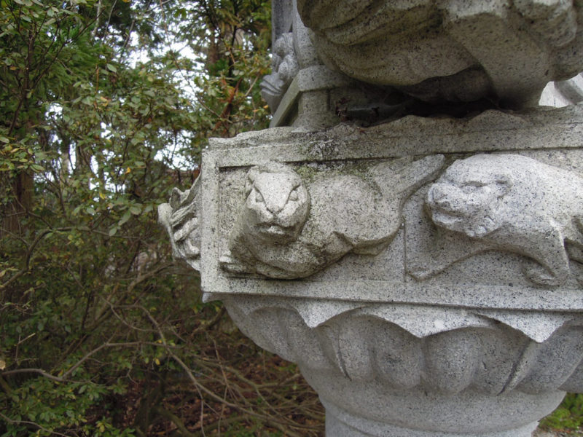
The carved animal figure seen at [318, 216] is at a depth of 26.4 in.
The camera is separated from the point at [325, 298] by 27.6 in.
The estimated depth of the point at [312, 282] from the camera is 27.6 in.
The distance from the camera to the point at [419, 346] is 27.6 in.
